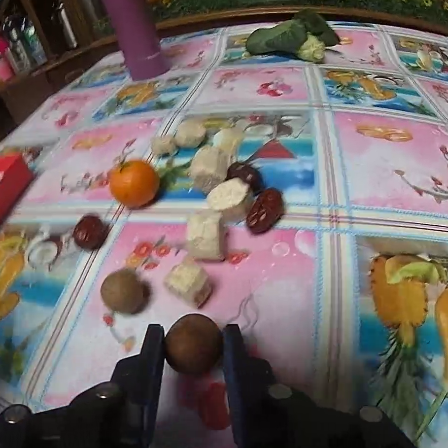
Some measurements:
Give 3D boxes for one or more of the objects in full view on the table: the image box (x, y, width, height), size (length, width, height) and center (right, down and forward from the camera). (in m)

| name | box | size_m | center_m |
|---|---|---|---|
| beige cube | [164, 257, 48, 51] | [0.017, 0.016, 0.020] | [-0.016, 0.031, 0.143] |

